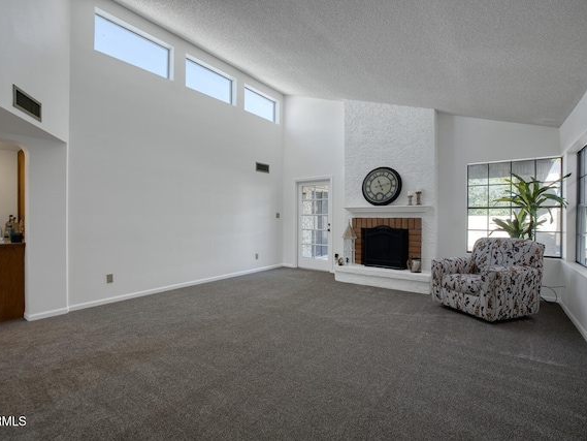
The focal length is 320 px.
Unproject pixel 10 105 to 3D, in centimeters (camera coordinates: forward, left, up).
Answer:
(259, 233, 94)

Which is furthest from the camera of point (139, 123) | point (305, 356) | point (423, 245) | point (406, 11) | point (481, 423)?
point (423, 245)

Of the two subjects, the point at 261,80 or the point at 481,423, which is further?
the point at 261,80

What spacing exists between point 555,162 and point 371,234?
273cm

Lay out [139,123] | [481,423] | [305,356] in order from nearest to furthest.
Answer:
[481,423]
[305,356]
[139,123]

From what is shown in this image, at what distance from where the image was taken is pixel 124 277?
436 centimetres

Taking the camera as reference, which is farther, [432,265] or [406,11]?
[432,265]

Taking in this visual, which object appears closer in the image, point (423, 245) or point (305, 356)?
point (305, 356)

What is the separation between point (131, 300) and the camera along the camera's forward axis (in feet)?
14.2

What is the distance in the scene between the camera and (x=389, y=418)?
1870 mm

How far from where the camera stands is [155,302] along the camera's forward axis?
4259mm

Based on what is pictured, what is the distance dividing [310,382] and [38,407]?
169 cm

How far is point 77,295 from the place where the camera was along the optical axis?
3.90 m

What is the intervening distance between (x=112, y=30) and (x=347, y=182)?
4.31 metres

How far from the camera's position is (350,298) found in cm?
458

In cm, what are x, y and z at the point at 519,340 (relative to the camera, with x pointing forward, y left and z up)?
(312, -211, -112)

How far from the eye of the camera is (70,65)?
3.79m

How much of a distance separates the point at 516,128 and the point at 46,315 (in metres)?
6.57

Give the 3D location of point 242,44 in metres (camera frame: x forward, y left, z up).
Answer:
(3.94, 0.62, 2.14)

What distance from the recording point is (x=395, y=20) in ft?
7.69

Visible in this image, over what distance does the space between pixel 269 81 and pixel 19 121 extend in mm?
4206

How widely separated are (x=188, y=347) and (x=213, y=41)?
381 centimetres

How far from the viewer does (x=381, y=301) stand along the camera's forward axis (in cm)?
450
